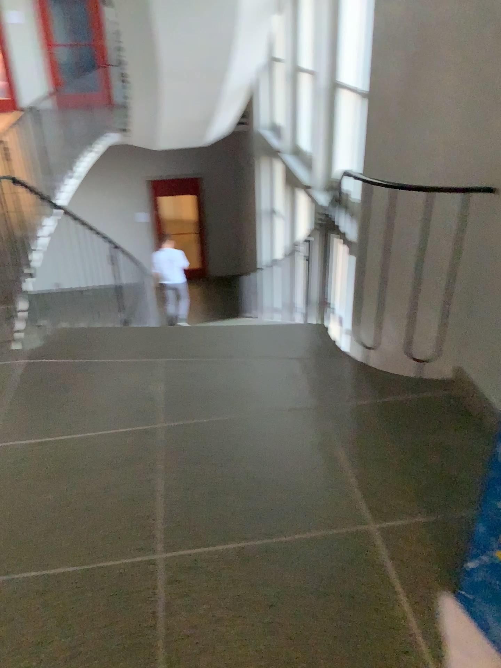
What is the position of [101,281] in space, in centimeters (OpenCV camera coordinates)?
(-99, -30, 374)

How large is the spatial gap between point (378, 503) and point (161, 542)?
77 centimetres

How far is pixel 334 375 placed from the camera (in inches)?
107

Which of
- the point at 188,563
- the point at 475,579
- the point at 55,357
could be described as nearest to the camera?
the point at 475,579

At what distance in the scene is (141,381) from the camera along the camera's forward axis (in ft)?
8.96

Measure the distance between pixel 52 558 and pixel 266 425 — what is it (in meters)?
0.99

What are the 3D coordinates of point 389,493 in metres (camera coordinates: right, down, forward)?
(0.51, 0.61, 2.04)

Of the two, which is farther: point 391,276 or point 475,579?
point 391,276

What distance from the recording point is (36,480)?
2.15m

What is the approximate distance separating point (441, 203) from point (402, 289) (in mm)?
638

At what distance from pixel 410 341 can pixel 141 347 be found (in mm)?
1423

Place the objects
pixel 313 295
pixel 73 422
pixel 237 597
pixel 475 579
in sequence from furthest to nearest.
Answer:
pixel 313 295, pixel 73 422, pixel 237 597, pixel 475 579

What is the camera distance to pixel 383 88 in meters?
3.05

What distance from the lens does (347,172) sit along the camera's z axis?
4480 millimetres

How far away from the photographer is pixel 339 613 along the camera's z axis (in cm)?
163

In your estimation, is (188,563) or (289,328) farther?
(289,328)

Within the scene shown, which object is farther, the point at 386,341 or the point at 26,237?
the point at 26,237

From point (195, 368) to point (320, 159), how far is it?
9.57 feet

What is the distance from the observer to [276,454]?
2248 mm

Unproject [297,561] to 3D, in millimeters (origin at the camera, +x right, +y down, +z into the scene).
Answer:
(156, 758, 1796)

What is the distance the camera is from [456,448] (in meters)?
2.24

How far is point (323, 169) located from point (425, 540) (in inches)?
148

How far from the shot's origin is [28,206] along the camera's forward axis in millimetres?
4414
